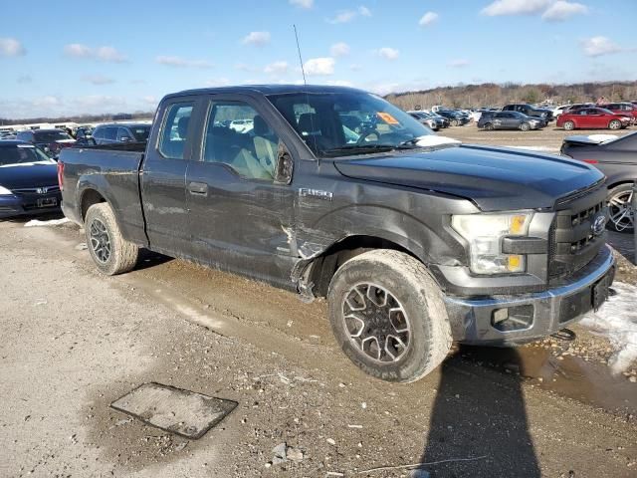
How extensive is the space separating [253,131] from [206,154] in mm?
543

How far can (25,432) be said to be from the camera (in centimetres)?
299

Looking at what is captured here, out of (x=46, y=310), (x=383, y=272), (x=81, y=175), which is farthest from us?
(x=81, y=175)

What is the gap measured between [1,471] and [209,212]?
2.23 meters

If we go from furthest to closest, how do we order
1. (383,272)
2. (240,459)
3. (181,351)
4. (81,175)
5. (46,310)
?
1. (81,175)
2. (46,310)
3. (181,351)
4. (383,272)
5. (240,459)

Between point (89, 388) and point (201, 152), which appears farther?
point (201, 152)

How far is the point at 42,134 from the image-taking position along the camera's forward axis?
19531mm

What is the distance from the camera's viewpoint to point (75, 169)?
19.3 feet

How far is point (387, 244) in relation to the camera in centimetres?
348

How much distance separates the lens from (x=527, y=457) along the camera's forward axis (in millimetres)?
2631

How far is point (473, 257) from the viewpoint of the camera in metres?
2.86

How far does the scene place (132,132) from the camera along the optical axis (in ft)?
51.2

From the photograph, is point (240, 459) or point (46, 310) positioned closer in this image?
point (240, 459)

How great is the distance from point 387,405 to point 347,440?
42 centimetres

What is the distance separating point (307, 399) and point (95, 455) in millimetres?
1230

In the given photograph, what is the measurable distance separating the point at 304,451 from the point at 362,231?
133 cm

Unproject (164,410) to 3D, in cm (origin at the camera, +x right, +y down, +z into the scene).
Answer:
(-94, 105, 315)

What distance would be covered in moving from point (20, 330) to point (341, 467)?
3.31 m

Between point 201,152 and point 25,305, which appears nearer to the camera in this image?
point 201,152

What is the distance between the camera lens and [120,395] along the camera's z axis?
3344mm

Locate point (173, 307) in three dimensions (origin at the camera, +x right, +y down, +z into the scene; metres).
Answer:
(-1.38, 0.65, 4.88)

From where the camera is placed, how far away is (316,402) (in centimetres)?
319

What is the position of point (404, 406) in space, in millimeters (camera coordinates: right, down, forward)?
(523, 1019, 3117)
